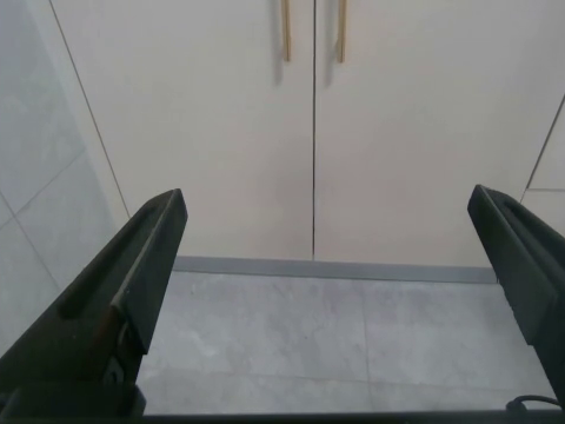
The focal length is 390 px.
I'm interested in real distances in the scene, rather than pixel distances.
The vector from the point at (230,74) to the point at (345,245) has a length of 44.2 cm.
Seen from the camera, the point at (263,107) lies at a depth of 67.7 cm.
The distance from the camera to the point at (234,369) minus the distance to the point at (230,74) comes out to 18.2 cm.
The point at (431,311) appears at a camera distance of 90.9 cm.
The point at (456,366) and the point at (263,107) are 67.2 cm apart.
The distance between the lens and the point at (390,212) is 79.4 cm.
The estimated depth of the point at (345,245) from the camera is 87.0 cm.
